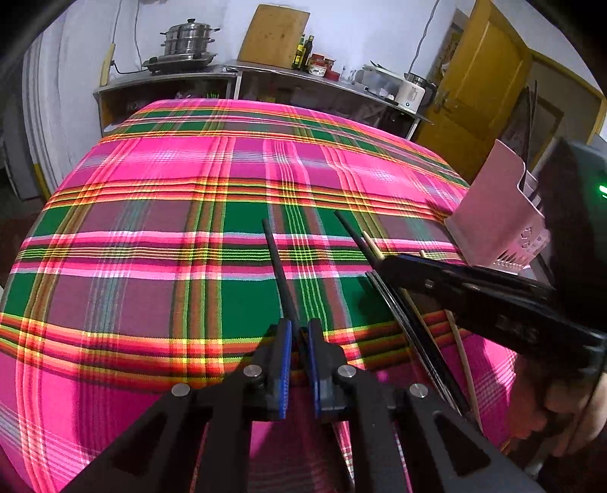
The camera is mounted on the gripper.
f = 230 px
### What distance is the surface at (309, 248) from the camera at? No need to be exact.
about 0.17 metres

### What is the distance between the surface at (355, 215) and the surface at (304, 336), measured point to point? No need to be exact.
about 0.13 metres

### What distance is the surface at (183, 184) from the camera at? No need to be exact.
about 0.18 metres

